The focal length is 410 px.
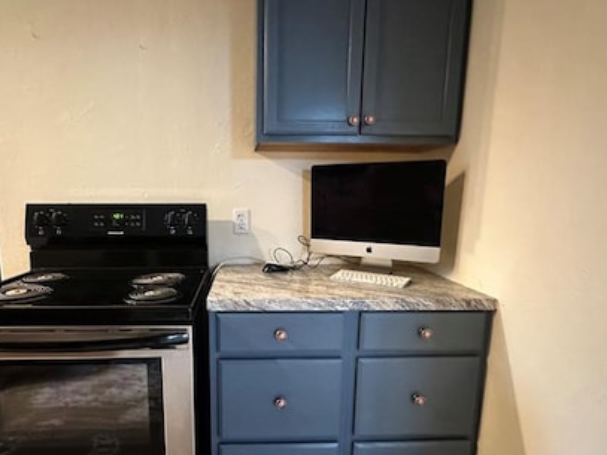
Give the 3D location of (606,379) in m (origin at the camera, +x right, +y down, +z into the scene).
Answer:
(0.69, 0.36, 1.01)

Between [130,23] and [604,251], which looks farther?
[130,23]

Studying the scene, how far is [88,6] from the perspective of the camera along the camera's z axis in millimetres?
1685

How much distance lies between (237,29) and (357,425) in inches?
65.4

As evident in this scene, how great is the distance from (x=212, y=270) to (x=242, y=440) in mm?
741

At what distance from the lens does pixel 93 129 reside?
1729mm

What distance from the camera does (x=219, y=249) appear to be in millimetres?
1868

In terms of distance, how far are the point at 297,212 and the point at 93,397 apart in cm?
114

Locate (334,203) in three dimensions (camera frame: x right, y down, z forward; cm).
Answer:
(12, -9, 174)

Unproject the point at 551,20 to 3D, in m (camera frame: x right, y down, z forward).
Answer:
(0.66, -0.56, 1.26)

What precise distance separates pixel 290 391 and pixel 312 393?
0.08 metres

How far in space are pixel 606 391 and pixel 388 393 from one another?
1.96 feet

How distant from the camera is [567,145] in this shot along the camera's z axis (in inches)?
46.2

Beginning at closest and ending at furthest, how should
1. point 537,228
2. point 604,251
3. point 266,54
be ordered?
point 604,251, point 537,228, point 266,54

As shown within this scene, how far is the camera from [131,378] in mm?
1144

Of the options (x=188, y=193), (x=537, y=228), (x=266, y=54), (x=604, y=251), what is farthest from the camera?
(x=188, y=193)

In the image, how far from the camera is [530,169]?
131 cm

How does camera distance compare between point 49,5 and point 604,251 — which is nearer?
point 604,251

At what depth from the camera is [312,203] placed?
1.77 m

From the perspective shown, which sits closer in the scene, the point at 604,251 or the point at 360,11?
the point at 604,251

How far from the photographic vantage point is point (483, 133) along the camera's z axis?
5.04 ft

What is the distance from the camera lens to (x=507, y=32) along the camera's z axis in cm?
144

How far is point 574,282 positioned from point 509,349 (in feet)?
1.12
